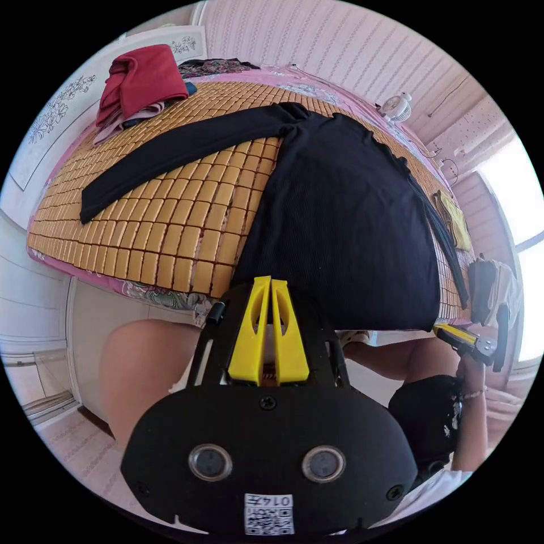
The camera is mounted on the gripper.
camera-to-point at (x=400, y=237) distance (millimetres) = 276
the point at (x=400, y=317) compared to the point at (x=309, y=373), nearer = point at (x=309, y=373)
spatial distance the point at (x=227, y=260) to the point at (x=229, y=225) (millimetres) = 49
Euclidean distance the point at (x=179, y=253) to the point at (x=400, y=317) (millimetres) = 377
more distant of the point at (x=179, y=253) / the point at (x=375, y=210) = point at (x=375, y=210)
